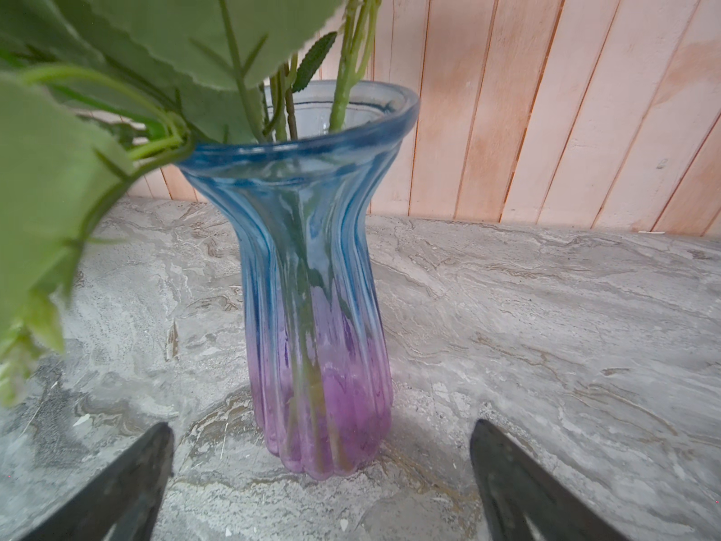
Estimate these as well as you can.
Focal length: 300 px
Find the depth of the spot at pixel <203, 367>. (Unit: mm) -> 278
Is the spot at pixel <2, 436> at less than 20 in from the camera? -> Yes
